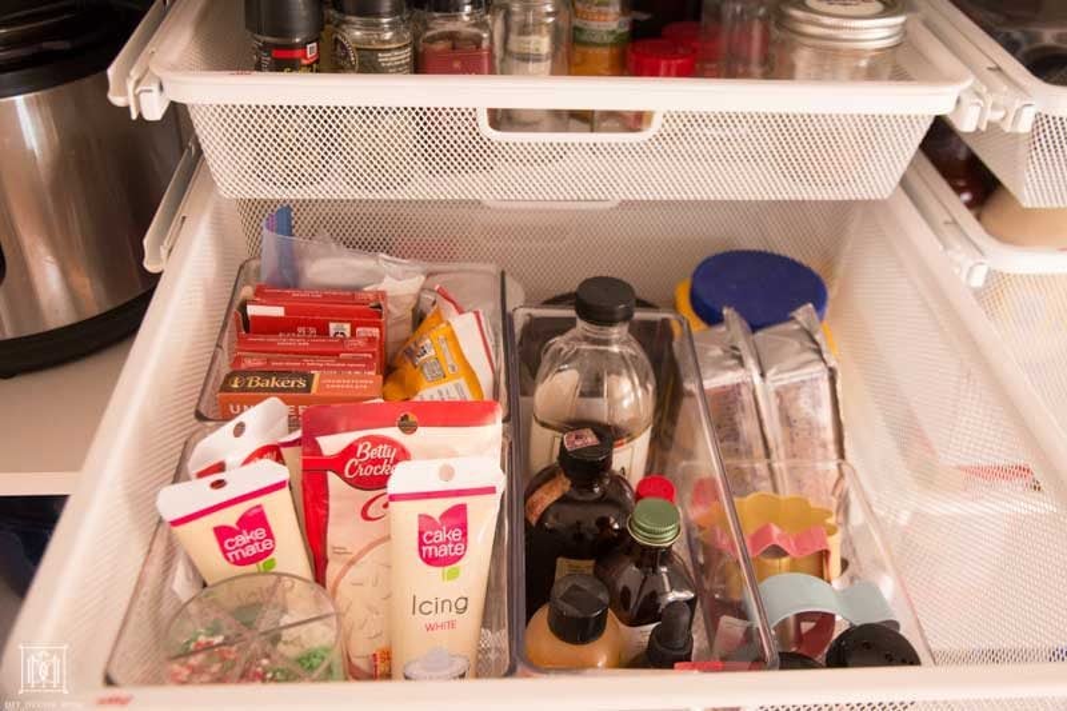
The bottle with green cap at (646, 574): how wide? About 54 millimeters.
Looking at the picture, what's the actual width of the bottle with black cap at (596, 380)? About 70 millimeters.
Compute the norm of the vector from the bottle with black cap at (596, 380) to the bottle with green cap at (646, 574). About 132 millimeters.
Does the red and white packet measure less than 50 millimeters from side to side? No.
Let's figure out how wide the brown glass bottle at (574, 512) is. About 60 millimeters.
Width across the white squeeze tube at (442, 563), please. About 49 millimeters.
